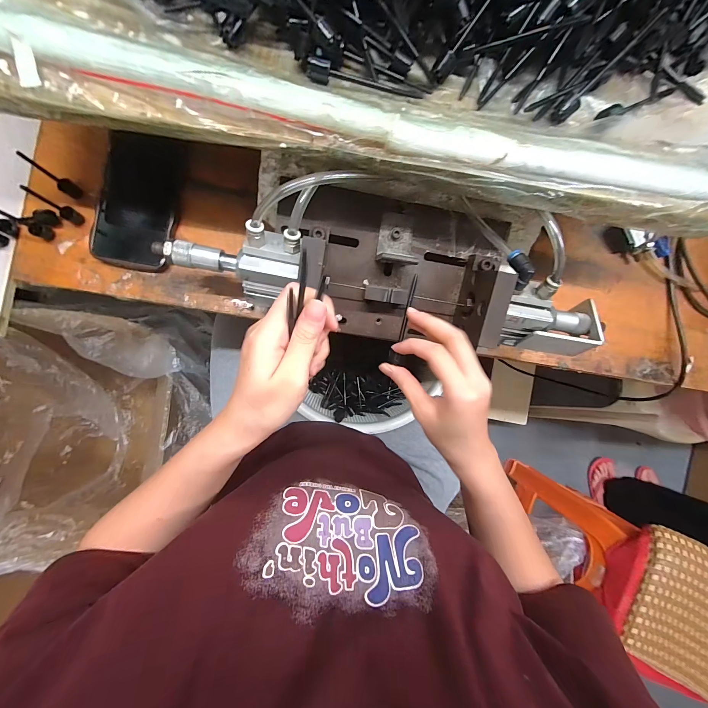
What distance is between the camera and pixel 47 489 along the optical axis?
747 mm

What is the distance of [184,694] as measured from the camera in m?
0.136

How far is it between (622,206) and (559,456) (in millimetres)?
1306

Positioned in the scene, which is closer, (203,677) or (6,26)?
(203,677)

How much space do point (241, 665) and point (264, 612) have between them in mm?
24

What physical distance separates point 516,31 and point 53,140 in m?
0.465

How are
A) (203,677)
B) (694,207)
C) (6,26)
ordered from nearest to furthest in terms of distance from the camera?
(203,677)
(6,26)
(694,207)

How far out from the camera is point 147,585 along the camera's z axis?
17.1 centimetres

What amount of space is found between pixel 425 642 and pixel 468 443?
0.132 metres

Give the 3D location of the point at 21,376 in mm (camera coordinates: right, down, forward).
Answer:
(-675, 45, 606)

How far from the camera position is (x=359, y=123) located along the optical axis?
0.215 meters

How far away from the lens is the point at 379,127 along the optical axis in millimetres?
217

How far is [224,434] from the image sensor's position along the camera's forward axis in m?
0.218

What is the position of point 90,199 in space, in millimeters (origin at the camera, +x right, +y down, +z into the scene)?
(-294, -172, 333)

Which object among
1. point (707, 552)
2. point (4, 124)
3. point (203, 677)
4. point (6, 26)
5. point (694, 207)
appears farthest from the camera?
point (707, 552)

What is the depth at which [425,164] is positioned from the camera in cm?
23.2

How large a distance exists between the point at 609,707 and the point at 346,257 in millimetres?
370

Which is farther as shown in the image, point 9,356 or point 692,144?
point 9,356

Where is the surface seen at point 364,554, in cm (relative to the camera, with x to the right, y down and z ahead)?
(0.8, 15.0, 22.4)

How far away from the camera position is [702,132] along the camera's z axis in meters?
0.259

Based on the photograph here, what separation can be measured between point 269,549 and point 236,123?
303mm

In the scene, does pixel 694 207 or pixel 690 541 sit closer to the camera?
pixel 694 207

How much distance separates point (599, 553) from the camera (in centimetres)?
75.2
